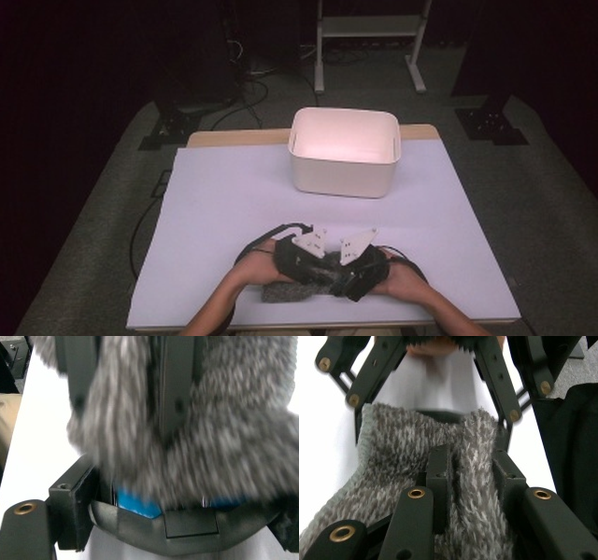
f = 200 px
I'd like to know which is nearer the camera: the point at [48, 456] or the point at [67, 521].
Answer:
point at [67, 521]
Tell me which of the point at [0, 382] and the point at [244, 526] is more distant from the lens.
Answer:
point at [0, 382]
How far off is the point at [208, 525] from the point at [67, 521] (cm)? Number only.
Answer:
4.2
